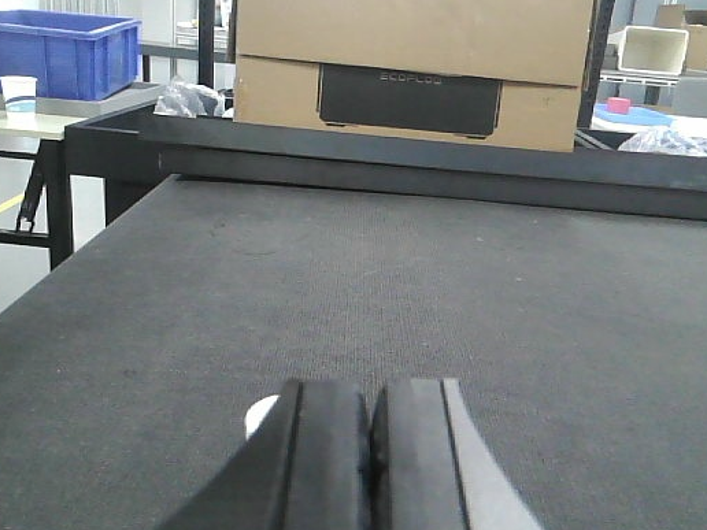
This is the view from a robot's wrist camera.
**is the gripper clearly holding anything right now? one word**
Unclear

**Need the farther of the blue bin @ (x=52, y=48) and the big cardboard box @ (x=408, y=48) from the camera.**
the blue bin

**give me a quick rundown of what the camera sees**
The gripper's dark fingers reach over a mostly bare, dark work surface, with a small part of a white object showing beside the left finger. A big cardboard box with a black panel sits behind the surface's raised back edge. Further back there's a blue bin, a paper-cup-like container on a side table at left, and some clear plastic and other items at right.

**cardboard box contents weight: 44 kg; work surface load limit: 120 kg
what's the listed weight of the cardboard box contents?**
44 kg

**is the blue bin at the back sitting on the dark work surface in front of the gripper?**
No, it's in the background at the upper left, off that surface.

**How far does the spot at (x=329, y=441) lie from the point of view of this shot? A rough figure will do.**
around 4 inches

